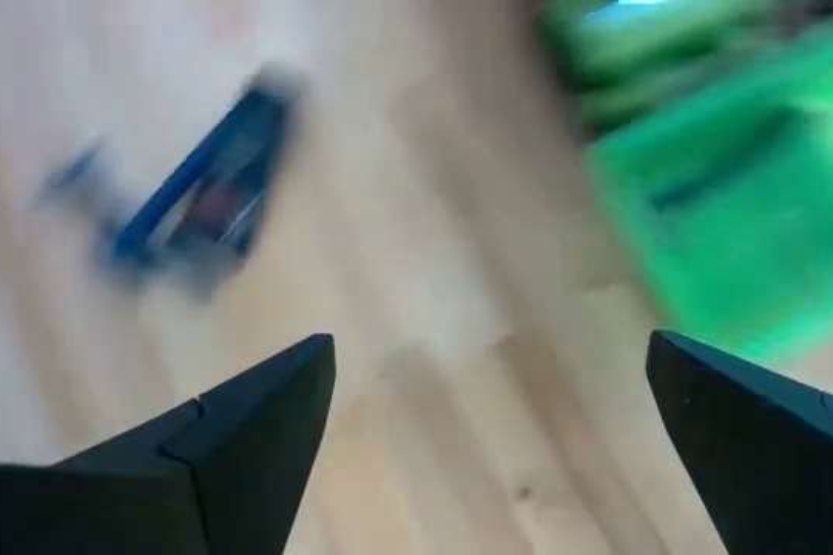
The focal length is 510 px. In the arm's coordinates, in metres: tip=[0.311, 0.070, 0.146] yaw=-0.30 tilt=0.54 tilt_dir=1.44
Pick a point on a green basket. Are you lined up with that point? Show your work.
Green basket: at (775, 185)
Where the gripper would land: (507, 367)
Error right in the image ≈ 0.149 m
Error up in the image ≈ 0.098 m
Image right, in the arm's axes = (cos(yaw), sin(yaw)) = (cos(-0.30), sin(-0.30)) = (0.955, -0.296)
Image up, in the arm's axes = (-sin(yaw), cos(yaw)) = (0.296, 0.955)
Move = error right × image right + error up × image up = 0.149 × (0.955, -0.296) + 0.098 × (0.296, 0.955) = (0.171, 0.049) m
Goal = tip + move = (0.311, 0.070) + (0.171, 0.049) = (0.482, 0.119) m
Length of the move = √(0.171² + 0.049²) = 0.178 m
Lined up (within 0.02 m)? 0.178 ≥ 0.02, so no
